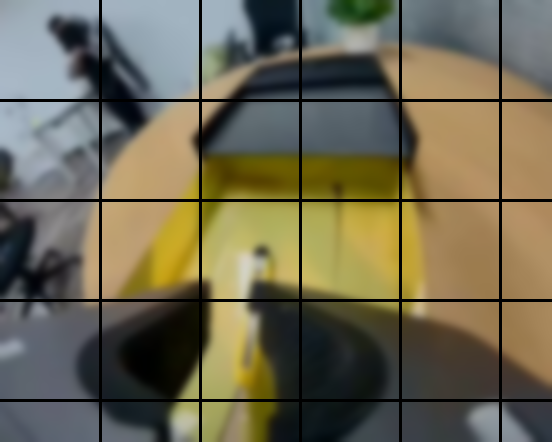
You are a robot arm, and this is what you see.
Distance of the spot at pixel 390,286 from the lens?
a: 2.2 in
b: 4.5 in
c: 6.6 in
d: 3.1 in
c
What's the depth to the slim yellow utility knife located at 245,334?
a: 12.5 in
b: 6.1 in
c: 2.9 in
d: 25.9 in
b
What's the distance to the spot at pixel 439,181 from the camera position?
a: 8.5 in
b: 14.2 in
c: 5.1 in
a
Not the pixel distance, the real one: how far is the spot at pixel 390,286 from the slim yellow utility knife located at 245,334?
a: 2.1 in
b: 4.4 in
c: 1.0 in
b
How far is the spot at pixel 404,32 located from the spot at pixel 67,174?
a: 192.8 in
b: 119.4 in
b
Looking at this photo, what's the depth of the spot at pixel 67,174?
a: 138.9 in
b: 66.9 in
b
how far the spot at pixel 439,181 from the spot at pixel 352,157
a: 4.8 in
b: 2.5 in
a
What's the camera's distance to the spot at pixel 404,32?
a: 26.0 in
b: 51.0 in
a
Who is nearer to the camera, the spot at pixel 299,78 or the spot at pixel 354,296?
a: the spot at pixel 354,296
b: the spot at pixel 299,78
a
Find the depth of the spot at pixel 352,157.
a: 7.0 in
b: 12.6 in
a
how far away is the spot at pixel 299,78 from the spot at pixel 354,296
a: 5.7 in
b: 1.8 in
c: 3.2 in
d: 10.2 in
d
